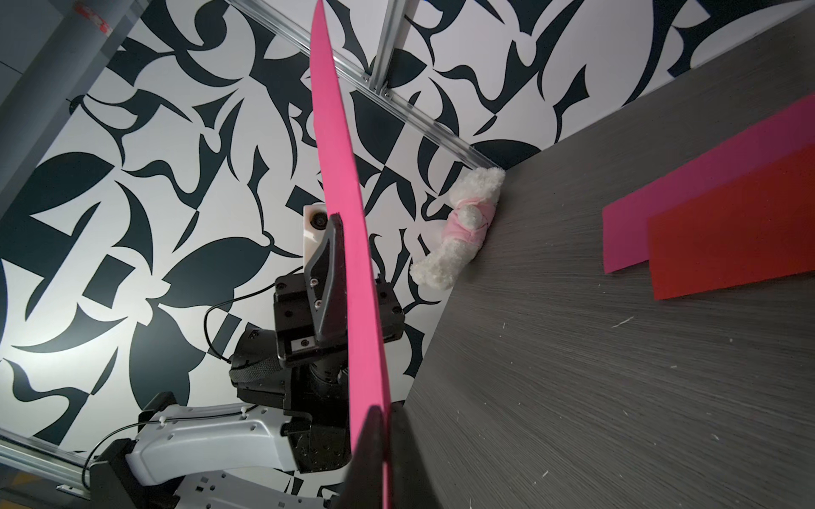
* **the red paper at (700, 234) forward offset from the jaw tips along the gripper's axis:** 191 millimeters.
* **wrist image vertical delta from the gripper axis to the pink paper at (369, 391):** 5 millimeters up.
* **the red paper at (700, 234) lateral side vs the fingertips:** Right.
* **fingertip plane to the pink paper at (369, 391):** 6 millimeters.
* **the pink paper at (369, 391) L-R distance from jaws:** 9 millimeters left.
